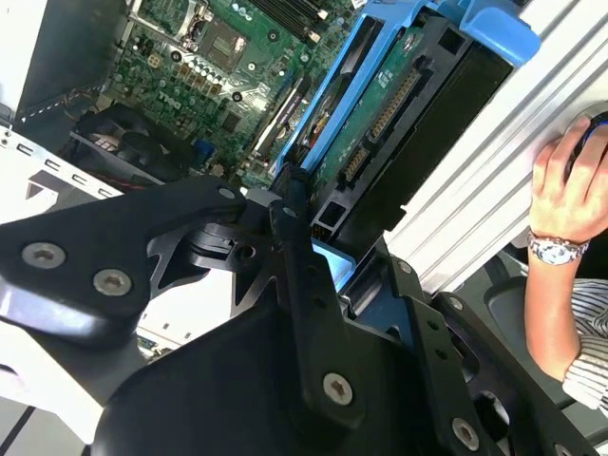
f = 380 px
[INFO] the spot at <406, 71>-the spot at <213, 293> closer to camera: spot at <406, 71>
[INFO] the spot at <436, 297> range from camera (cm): 12.1
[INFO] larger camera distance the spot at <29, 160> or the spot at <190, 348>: spot at <29, 160>
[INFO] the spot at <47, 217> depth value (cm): 7.3
